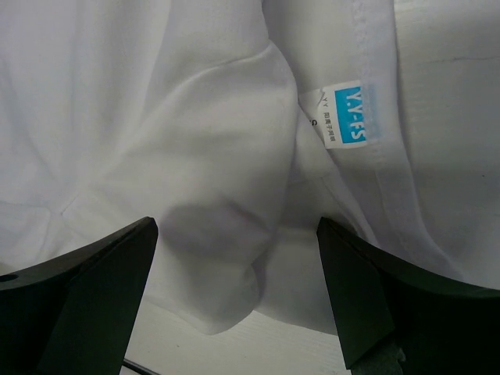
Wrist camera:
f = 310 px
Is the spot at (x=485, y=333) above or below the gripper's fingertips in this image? In the image, the spot at (x=485, y=333) is below the gripper's fingertips.
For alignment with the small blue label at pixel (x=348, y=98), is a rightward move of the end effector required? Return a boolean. True
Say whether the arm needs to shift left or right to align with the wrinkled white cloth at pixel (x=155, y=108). It's left for the wrinkled white cloth at pixel (x=155, y=108).
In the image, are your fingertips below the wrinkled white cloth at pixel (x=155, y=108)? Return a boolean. True.
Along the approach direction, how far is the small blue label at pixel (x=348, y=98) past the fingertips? That'd be 2.0cm.
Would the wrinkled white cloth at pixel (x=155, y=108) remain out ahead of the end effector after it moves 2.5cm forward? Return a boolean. True
